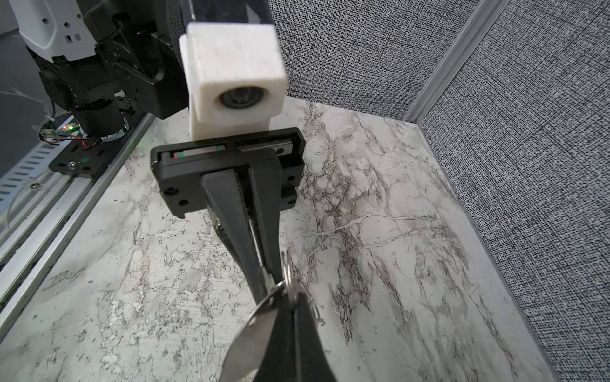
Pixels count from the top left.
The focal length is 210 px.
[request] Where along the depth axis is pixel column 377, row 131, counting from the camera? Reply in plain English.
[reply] From the viewpoint of this photo, pixel column 377, row 131 is 60.9 centimetres away.
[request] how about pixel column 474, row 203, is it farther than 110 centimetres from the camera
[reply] No
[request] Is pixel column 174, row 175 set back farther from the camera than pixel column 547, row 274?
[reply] No
